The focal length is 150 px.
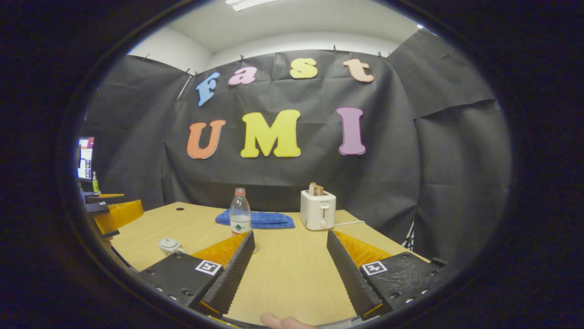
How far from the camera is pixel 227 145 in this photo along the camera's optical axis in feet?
2.947

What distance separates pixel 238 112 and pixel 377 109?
93.5 centimetres

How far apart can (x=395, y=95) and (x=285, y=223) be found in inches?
45.04

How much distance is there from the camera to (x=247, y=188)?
84.7cm

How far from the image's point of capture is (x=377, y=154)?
739 mm

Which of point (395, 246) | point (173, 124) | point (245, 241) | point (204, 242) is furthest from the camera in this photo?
point (173, 124)

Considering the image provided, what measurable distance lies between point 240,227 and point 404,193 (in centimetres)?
84.6

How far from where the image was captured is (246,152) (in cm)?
86.3

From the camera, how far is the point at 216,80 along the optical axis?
1.031 meters

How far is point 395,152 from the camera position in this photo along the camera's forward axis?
2.291 feet

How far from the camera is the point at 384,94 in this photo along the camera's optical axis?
2.406 feet

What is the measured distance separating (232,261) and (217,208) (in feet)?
3.031

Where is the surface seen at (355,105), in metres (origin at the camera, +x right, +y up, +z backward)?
(0.391, 0.447, -0.785)

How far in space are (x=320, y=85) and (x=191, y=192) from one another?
4.315 feet

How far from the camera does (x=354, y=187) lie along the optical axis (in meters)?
0.787

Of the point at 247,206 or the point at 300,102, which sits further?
the point at 300,102

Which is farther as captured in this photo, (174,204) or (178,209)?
(174,204)

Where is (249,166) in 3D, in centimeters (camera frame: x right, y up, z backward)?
(-26.6, 1.1, -85.8)

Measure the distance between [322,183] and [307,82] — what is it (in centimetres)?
78.7

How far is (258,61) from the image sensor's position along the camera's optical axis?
0.977m

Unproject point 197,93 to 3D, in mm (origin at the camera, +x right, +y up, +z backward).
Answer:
(-964, 849, -1048)

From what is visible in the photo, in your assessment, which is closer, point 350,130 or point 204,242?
point 204,242

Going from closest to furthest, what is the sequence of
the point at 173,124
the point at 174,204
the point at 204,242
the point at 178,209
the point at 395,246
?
1. the point at 395,246
2. the point at 204,242
3. the point at 178,209
4. the point at 174,204
5. the point at 173,124
